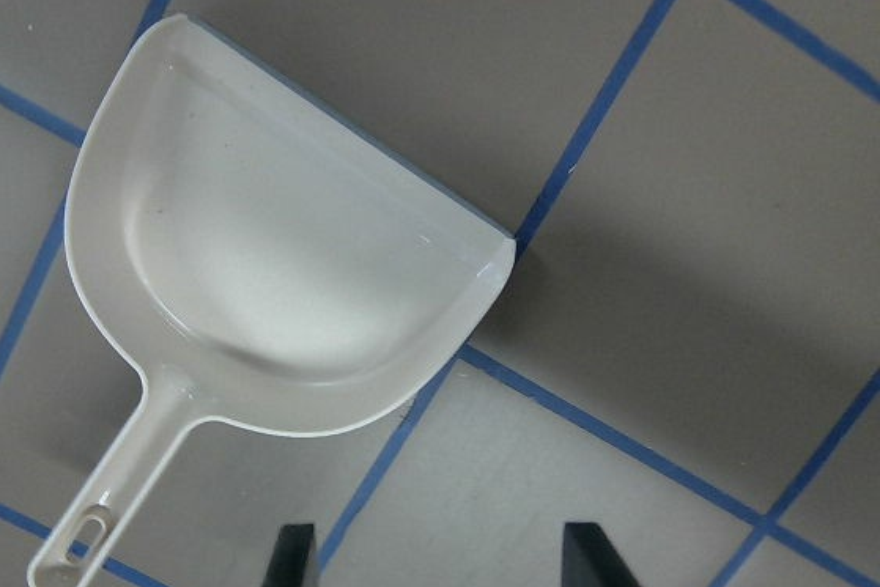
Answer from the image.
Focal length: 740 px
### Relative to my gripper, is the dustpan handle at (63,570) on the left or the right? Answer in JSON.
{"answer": "left"}

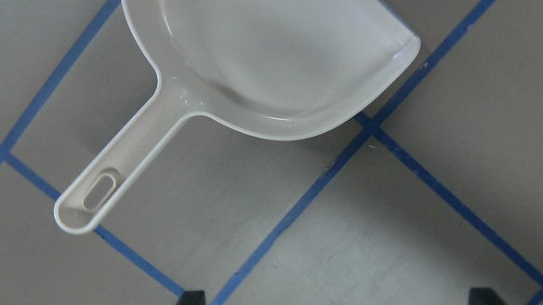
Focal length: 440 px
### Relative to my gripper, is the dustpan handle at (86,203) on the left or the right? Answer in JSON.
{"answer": "left"}

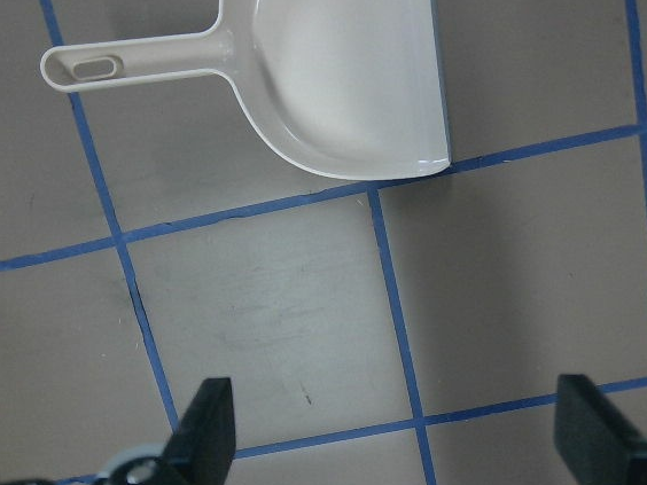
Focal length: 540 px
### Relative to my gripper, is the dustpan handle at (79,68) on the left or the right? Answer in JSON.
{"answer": "left"}

